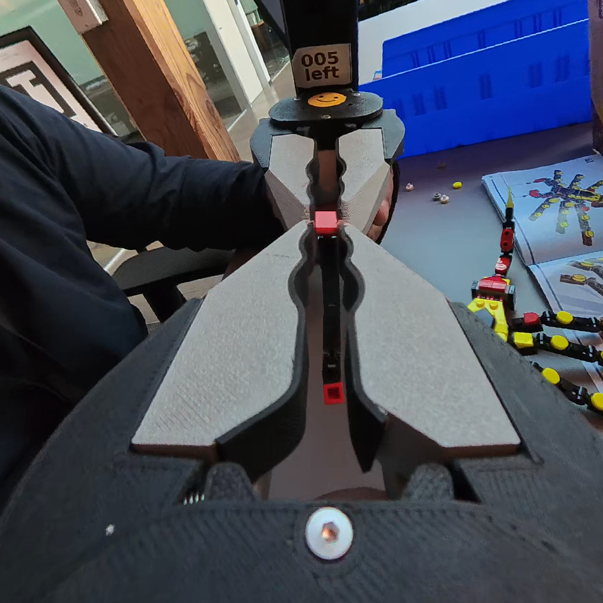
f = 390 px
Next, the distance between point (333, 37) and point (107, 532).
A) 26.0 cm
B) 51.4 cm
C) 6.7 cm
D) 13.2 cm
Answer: A)
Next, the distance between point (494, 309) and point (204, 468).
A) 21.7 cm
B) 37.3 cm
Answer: A)
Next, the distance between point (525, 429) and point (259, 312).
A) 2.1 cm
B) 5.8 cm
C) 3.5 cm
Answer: B)
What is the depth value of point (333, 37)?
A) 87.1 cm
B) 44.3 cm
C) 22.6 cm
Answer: C)
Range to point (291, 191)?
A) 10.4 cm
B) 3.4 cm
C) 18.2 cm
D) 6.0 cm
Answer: C)
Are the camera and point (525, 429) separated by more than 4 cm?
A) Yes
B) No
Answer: A)
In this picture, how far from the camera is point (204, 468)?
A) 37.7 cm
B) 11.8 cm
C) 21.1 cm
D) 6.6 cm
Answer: D)
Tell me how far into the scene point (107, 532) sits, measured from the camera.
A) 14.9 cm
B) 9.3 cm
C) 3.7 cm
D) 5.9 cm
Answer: D)
